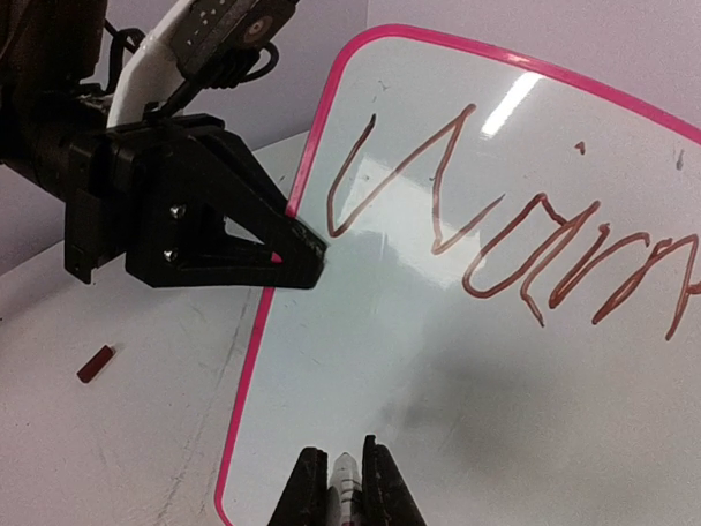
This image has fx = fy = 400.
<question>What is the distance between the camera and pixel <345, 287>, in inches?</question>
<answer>About 6 inches from the camera.</answer>
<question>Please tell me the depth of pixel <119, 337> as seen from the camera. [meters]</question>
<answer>Depth: 0.33 meters.</answer>
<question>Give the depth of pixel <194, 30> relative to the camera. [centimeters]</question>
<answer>13 centimeters from the camera.</answer>
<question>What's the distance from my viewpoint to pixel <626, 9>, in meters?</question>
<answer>That's 0.30 meters.</answer>
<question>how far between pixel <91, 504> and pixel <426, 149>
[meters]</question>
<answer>It's about 0.33 meters.</answer>
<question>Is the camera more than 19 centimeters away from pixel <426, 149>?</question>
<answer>No</answer>
